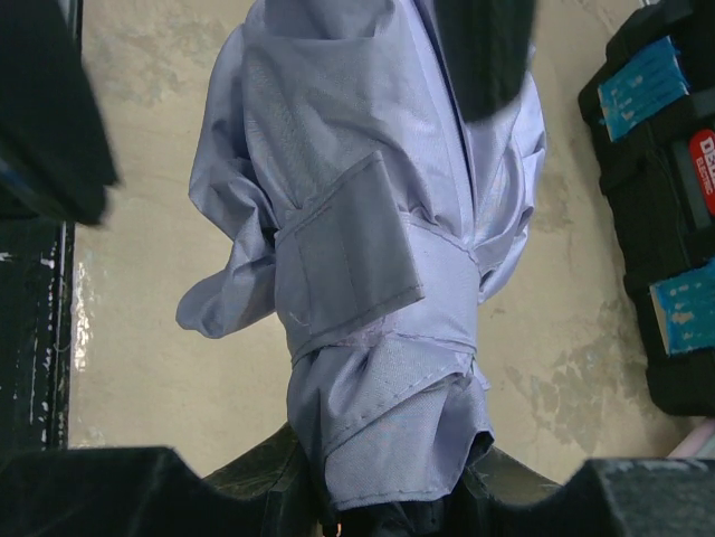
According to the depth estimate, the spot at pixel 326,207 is 0.099 metres from the camera.
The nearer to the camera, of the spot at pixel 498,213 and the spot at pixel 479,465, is the spot at pixel 479,465.
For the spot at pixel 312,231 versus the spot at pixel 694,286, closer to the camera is the spot at pixel 312,231.
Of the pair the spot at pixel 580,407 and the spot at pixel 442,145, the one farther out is the spot at pixel 580,407.
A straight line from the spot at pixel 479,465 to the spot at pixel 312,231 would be 0.056 metres long.
